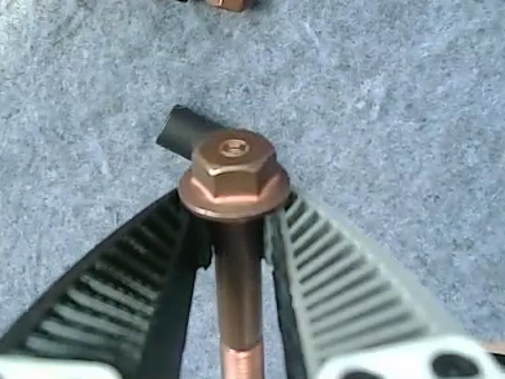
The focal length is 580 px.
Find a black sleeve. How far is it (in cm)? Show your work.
Pixel: (180, 132)
Edges: (179, 154), (200, 114)
Size in pixels = sqrt((200 - 179)^2 + (154 - 114)^2) = 45 px
Actual size: about 1.8 cm
Distance = focal length * actual size / size in pixels = 580 * 1.8 / 45 = 23.2 cm
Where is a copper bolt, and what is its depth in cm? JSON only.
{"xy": [235, 177], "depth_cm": 11.4}
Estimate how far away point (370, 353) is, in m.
0.078
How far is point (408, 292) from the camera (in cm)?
9.1
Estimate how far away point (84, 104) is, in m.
0.241
